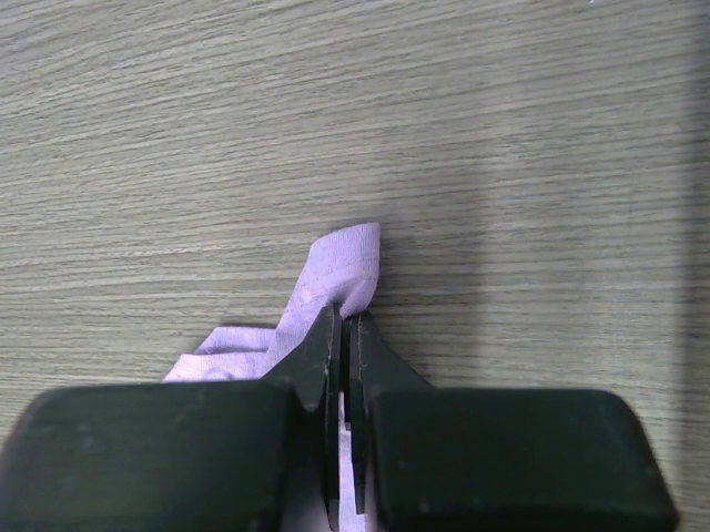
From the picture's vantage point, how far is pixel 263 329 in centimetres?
16.3

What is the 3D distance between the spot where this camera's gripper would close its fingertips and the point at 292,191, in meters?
0.049

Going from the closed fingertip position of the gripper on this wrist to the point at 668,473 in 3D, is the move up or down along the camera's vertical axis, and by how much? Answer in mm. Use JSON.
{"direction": "down", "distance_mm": 44}

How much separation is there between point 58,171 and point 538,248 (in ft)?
0.646

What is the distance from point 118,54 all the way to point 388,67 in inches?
4.41

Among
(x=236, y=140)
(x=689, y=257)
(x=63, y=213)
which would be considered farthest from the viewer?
(x=63, y=213)

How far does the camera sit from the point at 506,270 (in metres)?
0.136

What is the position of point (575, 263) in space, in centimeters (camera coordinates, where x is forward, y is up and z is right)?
(13.0, 0.1, 6.6)

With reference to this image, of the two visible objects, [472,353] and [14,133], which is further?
[14,133]

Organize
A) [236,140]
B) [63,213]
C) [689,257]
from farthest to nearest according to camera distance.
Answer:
[63,213], [236,140], [689,257]

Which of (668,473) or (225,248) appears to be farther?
(225,248)

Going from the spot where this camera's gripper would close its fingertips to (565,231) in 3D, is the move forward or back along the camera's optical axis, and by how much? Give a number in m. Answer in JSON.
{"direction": "back", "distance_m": 0.019}

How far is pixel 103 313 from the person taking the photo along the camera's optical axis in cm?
18.8

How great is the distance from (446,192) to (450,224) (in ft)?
0.034

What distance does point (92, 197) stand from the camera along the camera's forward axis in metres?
0.183

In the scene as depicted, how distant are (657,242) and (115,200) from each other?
19.5 cm

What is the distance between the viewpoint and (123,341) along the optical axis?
186 millimetres

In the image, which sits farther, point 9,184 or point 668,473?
point 9,184

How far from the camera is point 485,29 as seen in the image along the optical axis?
13.1cm

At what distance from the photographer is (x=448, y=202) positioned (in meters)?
0.139

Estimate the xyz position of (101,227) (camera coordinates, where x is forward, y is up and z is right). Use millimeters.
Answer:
(183, 16, -109)

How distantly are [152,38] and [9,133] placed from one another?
8.7 cm

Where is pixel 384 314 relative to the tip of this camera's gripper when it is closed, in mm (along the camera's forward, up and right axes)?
(0, 1, 12)

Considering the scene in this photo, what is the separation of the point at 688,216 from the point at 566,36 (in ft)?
0.203

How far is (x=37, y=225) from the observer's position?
19.4 cm

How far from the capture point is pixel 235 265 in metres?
0.165

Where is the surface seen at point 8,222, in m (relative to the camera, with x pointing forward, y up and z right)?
(0.200, 0.020, -0.162)
